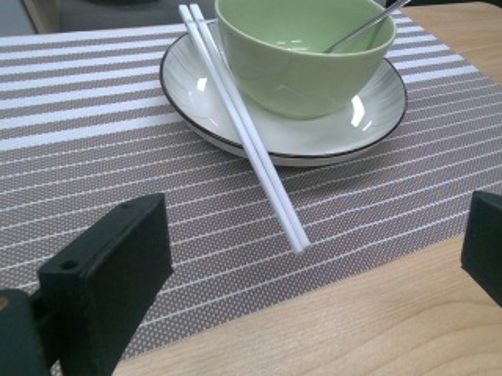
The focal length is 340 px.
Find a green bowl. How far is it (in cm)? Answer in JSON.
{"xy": [301, 82], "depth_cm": 20.6}
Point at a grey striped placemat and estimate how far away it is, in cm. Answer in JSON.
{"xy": [71, 140], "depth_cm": 22.7}
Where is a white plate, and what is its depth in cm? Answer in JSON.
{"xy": [320, 141], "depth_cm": 24.1}
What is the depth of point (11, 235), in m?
0.18
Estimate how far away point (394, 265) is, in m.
0.19
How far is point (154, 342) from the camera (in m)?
0.15
